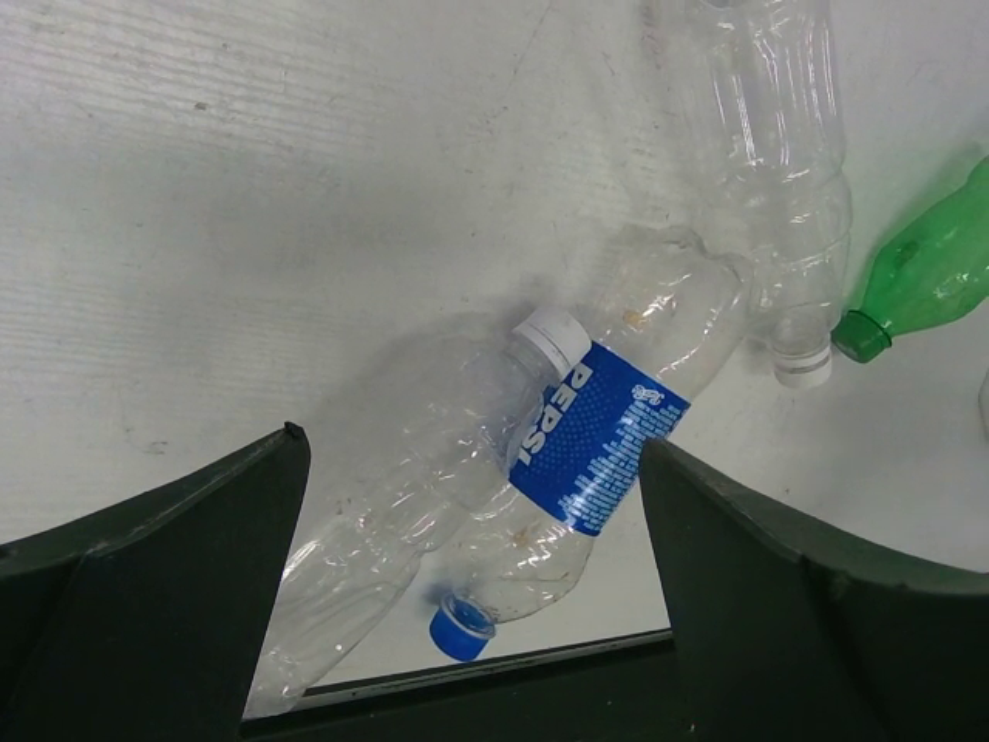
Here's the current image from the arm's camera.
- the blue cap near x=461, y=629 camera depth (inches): 11.8
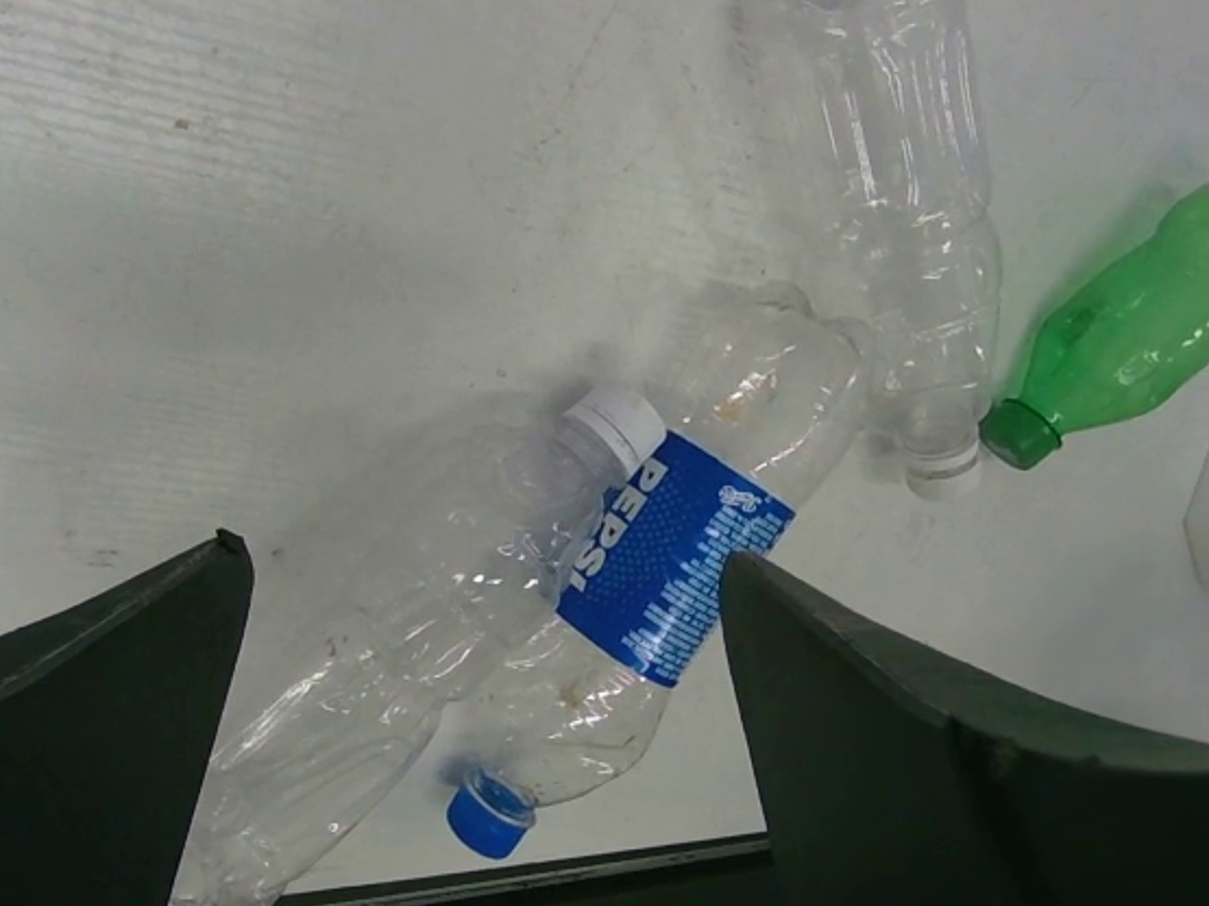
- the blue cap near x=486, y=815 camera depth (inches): 12.4
